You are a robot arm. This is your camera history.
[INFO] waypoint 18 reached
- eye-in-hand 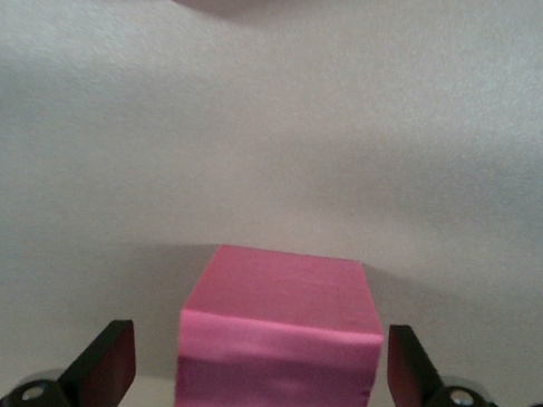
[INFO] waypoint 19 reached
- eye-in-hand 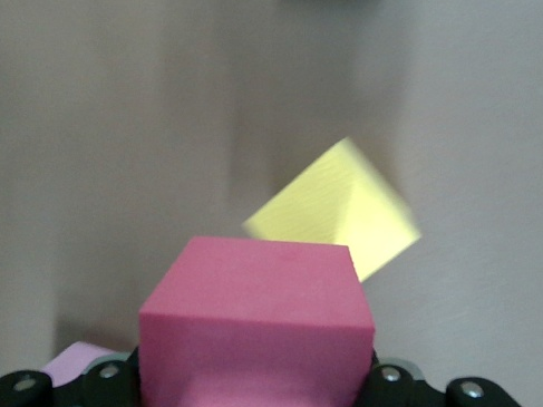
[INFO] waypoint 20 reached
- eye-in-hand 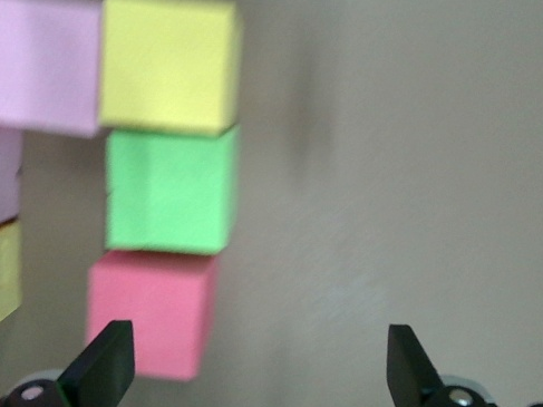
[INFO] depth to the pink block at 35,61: 204 mm
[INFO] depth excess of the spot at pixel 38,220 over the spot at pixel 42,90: 77 mm
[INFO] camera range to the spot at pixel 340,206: 279 mm
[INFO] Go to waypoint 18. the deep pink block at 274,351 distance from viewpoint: 124 mm
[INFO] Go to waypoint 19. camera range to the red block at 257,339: 111 mm
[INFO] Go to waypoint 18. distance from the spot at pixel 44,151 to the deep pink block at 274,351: 126 mm
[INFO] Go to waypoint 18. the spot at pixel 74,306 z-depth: 195 mm
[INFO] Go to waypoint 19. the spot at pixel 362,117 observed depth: 257 mm
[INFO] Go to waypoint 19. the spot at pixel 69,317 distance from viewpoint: 336 mm
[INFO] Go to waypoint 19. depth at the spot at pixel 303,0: 251 mm
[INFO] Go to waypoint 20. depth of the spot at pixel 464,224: 281 mm
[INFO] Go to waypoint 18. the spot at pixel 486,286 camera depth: 180 mm
